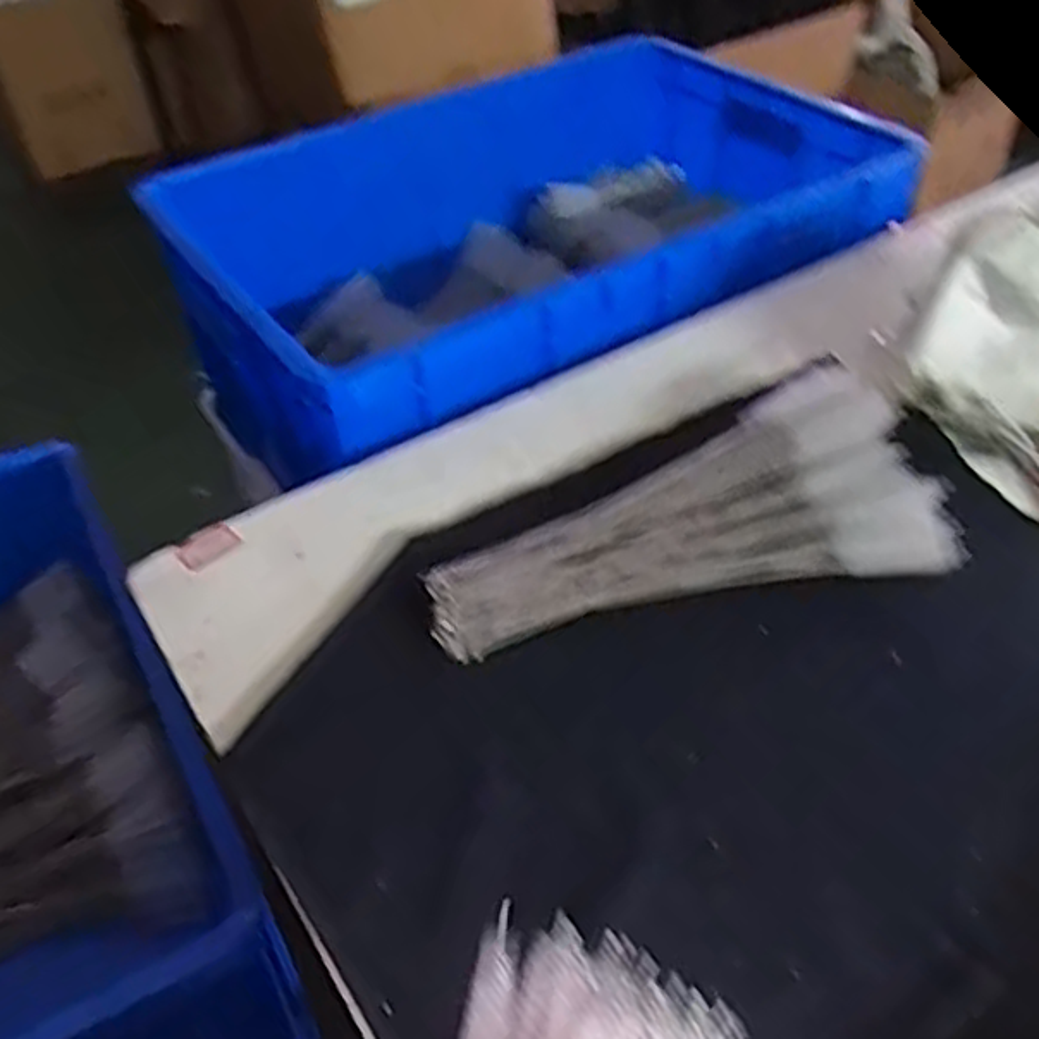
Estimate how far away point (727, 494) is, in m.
0.558
